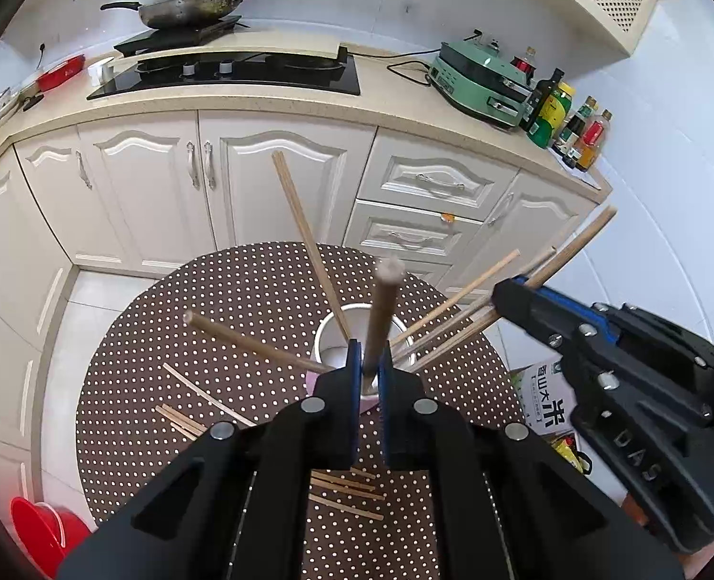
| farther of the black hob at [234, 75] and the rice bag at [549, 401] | the rice bag |
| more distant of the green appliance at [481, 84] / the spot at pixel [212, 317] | the green appliance at [481, 84] |
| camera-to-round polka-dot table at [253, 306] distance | 33 cm |
